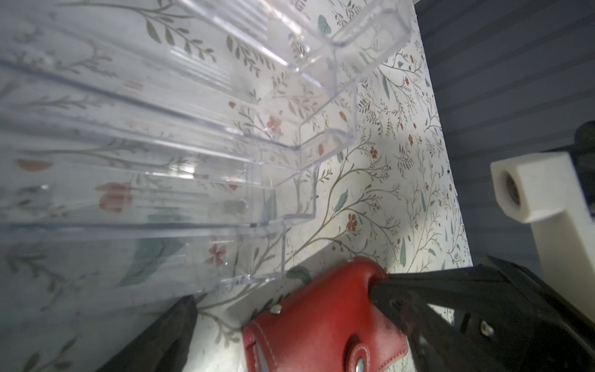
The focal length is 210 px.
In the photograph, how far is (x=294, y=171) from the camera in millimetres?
154

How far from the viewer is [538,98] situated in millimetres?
398

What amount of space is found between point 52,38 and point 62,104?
0.96 inches

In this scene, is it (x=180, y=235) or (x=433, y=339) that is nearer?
(x=433, y=339)

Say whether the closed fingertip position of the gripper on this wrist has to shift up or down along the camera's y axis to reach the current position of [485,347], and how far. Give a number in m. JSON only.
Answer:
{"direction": "down", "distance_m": 0.030}

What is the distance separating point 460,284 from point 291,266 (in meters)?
0.105

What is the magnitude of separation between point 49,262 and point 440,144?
0.538 meters

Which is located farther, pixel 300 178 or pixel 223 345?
pixel 300 178

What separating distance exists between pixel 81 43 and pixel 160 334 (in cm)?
11.2

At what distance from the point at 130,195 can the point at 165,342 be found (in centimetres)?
5.6

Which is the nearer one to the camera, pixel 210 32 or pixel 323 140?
pixel 210 32

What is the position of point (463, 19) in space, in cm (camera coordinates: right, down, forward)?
(36.2, -34.0, 45.5)

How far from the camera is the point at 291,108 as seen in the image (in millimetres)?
162

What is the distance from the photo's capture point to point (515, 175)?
0.357 ft

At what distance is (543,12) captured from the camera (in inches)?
14.88

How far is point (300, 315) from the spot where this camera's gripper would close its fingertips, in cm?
2.0

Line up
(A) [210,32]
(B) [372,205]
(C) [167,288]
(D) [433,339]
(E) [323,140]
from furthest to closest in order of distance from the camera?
(B) [372,205] → (E) [323,140] → (A) [210,32] → (C) [167,288] → (D) [433,339]

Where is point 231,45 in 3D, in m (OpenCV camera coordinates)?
(-0.042, -0.084, 0.134)

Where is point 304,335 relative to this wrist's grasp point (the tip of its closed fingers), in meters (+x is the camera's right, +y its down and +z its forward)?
(0.004, 0.020, 0.010)

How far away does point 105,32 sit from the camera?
91mm

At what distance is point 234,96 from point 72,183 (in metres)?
0.085

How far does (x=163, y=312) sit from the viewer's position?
0.091m

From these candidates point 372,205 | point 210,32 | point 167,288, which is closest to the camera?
point 167,288

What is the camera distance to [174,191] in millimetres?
101

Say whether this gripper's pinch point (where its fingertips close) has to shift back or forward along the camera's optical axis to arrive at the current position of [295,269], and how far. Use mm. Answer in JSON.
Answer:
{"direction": "forward", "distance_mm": 47}

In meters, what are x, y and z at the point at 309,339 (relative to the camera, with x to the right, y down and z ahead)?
(0.006, 0.073, 0.106)

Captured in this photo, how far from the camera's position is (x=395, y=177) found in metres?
0.270
